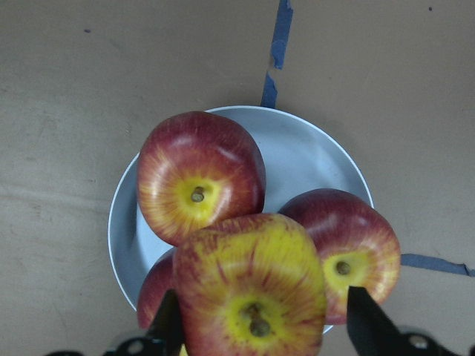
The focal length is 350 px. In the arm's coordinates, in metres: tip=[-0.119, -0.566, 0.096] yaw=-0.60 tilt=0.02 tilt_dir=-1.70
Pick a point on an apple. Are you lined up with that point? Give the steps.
Apple: at (252, 286)
Going straight down, the gripper lands at: (264, 302)
Error right in the image ≈ -0.006 m
Error up in the image ≈ 0.020 m
Image right, in the arm's axes = (cos(yaw), sin(yaw)) = (cos(-0.60), sin(-0.60)) = (0.825, -0.565)
Image up, in the arm's axes = (-sin(yaw), cos(yaw)) = (0.565, 0.825)
Move = error right × image right + error up × image up = -0.006 × (0.825, -0.565) + 0.020 × (0.565, 0.825) = (0.006, 0.020) m
Goal = tip + move = (-0.119, -0.566) + (0.006, 0.020) = (-0.113, -0.546) m
Length of the move = √(0.006² + 0.020²) = 0.021 m
Lined up (within 0.02 m)? 0.021 ≥ 0.02, so no
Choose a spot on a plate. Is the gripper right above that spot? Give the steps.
Plate: at (312, 159)
Going straight down, the gripper lands at: (264, 302)
Error right in the image ≈ 0.041 m
Error up in the image ≈ 0.059 m
Image right, in the arm's axes = (cos(yaw), sin(yaw)) = (cos(-0.60), sin(-0.60)) = (0.825, -0.565)
Image up, in the arm's axes = (-sin(yaw), cos(yaw)) = (0.565, 0.825)
Move = error right × image right + error up × image up = 0.041 × (0.825, -0.565) + 0.059 × (0.565, 0.825) = (0.067, 0.026) m
Goal = tip + move = (-0.119, -0.566) + (0.067, 0.026) = (-0.052, -0.540) m
Length of the move = √(0.067² + 0.026²) = 0.072 m
Lined up (within 0.02 m)? 0.072 ≥ 0.02, so no
